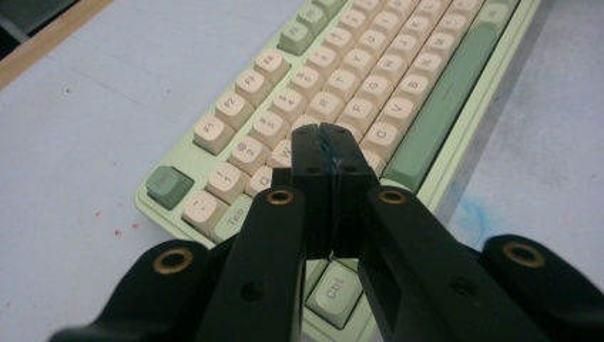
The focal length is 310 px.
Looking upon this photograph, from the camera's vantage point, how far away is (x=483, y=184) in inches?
6.57

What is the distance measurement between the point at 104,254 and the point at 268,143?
12.4 cm

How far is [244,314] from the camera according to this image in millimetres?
44

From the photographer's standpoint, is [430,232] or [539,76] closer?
[430,232]

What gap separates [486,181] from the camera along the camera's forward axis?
16.8 cm

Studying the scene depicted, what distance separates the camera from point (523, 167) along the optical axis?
6.60 inches

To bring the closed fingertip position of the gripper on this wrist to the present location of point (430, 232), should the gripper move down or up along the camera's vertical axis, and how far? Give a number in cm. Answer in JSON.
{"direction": "down", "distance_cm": 1.7}

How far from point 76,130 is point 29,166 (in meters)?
0.04

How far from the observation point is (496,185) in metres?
0.17

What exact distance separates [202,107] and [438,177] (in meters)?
0.17

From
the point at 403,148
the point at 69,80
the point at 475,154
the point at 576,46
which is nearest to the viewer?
the point at 403,148

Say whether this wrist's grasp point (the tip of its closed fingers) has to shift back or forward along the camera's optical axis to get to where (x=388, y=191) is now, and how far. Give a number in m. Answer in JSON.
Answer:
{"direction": "back", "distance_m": 0.033}

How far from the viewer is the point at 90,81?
27.8cm

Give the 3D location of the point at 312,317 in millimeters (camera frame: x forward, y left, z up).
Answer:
(130, -4, -62)

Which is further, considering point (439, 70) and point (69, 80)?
point (69, 80)

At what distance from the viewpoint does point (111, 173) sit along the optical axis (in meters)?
0.22

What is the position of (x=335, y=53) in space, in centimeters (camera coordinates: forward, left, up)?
(18.8, -2.0, 7.2)

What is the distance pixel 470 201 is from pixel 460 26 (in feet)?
0.35

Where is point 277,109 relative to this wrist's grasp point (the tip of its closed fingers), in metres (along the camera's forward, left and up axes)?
(0.067, 0.019, 0.030)

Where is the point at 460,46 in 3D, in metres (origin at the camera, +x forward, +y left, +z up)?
(0.184, -0.095, 0.075)

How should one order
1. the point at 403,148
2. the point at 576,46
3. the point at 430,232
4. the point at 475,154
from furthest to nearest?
the point at 576,46 → the point at 475,154 → the point at 403,148 → the point at 430,232

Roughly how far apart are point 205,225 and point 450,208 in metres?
0.13

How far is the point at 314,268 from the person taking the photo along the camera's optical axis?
13.4 centimetres

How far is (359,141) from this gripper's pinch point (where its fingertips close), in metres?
0.06

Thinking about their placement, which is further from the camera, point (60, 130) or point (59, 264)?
point (60, 130)

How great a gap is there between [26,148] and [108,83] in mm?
83

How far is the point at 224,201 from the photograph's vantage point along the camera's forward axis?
0.519 feet
